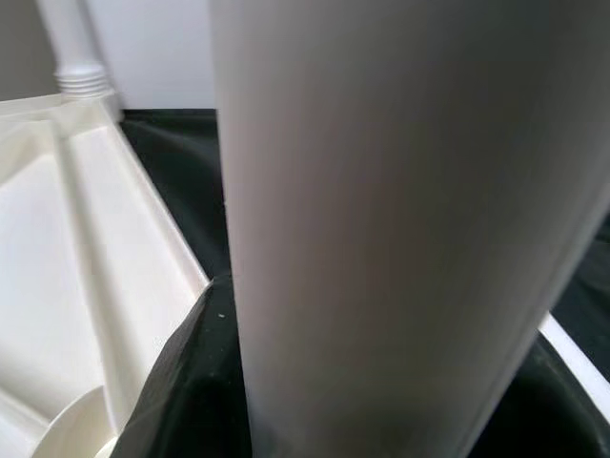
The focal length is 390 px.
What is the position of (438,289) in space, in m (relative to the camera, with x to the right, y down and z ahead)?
(0.018, 0.008, 0.051)

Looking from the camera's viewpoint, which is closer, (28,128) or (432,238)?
(432,238)

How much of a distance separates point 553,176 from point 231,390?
0.053 meters

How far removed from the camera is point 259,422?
0.061 meters

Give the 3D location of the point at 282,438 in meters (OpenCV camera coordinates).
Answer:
(-0.004, 0.034, 0.061)

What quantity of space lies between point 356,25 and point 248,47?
0.046 ft

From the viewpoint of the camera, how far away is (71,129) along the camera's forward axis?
386mm

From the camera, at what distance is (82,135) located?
392 millimetres

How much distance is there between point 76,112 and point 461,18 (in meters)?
0.439

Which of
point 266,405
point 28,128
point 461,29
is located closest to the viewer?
point 461,29

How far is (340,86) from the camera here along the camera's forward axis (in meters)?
0.044

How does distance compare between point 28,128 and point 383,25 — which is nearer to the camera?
point 383,25

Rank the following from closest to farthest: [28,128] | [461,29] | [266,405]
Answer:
[461,29] → [266,405] → [28,128]

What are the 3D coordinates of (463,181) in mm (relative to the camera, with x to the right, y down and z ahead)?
(18, -5, 44)

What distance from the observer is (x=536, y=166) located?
45 mm

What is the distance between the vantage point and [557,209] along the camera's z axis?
0.050 metres

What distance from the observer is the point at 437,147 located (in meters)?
0.043

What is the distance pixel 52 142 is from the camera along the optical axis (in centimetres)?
35.9

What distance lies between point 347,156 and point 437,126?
11 mm

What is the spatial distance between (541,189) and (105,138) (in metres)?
0.421

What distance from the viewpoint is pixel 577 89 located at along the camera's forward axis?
0.136 feet
